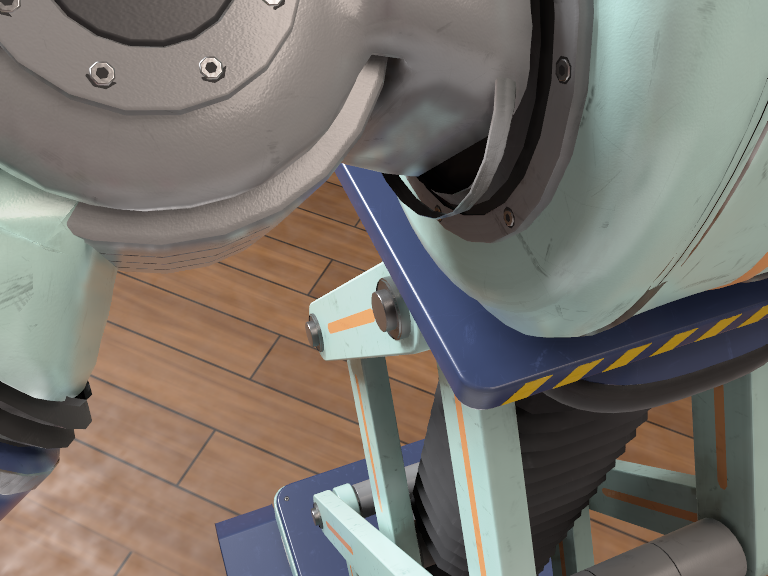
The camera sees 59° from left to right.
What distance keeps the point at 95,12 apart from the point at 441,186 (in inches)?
4.90

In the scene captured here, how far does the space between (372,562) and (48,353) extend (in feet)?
1.73

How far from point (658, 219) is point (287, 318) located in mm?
1523

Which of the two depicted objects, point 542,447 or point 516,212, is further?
point 542,447

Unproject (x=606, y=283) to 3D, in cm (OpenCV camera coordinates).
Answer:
(5.7, -0.1, 17.3)

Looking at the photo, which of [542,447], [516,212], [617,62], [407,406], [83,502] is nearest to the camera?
[617,62]

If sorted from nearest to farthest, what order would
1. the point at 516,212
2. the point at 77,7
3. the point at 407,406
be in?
the point at 77,7
the point at 516,212
the point at 407,406

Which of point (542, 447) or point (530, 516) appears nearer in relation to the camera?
point (542, 447)

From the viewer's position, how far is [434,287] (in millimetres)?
290

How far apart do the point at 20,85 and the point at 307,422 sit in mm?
1384

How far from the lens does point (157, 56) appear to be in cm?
11.8

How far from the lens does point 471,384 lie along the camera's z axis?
0.849ft

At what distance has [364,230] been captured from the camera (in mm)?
1870

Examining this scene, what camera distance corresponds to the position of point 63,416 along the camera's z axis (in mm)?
143

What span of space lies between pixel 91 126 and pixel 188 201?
0.067 ft

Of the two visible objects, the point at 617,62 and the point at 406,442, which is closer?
the point at 617,62

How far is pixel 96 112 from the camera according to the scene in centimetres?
11.7

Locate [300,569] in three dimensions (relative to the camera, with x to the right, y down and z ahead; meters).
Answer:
(-0.129, 0.435, 1.053)

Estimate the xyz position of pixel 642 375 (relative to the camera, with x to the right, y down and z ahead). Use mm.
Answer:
(122, 41, 321)

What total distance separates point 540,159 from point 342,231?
1.71m

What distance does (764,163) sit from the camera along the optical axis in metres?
0.18

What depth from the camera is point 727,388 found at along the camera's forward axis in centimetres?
44.0

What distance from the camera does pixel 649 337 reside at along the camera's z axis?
0.917 ft
